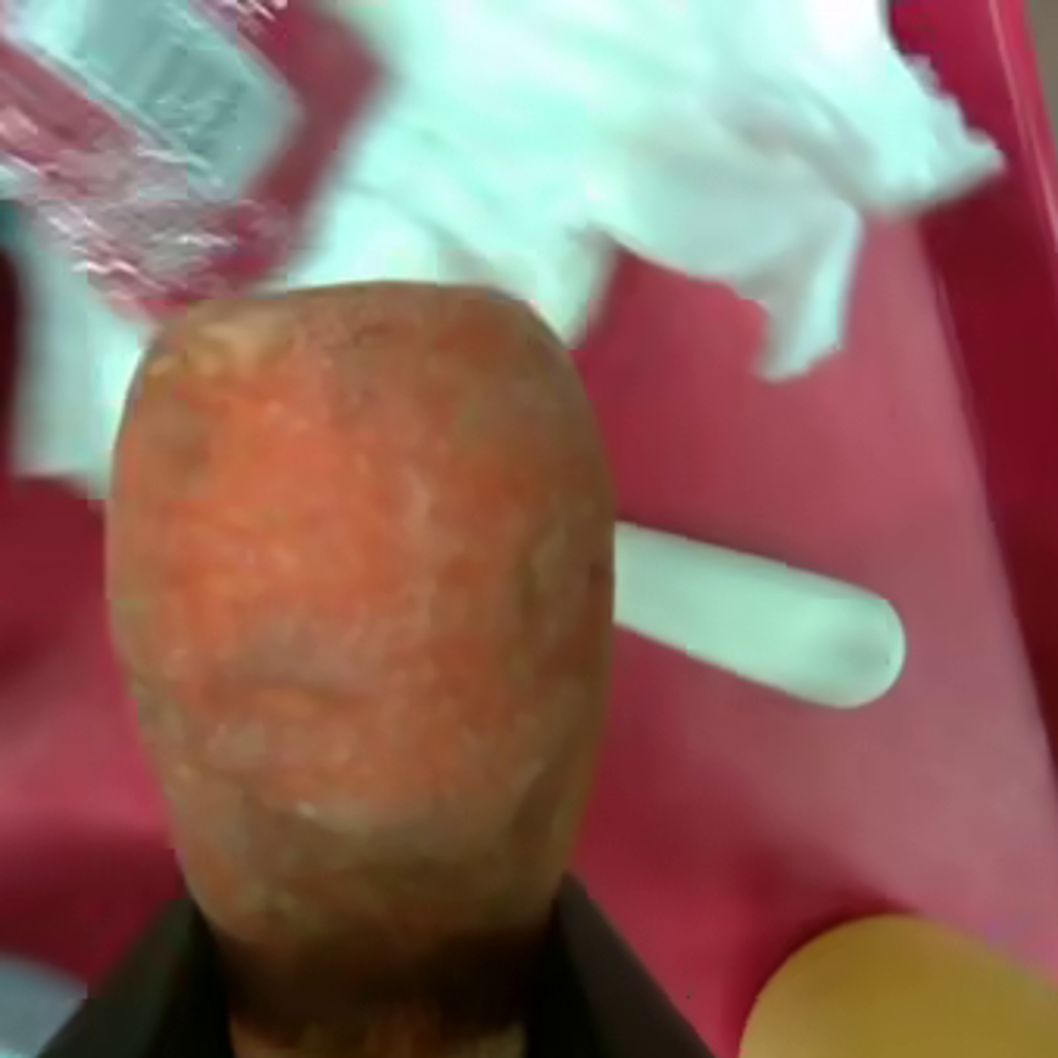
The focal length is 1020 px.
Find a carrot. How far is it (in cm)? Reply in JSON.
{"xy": [363, 510], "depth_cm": 6.2}
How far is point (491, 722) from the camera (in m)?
0.066
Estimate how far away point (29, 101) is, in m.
0.120
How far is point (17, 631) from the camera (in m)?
0.167
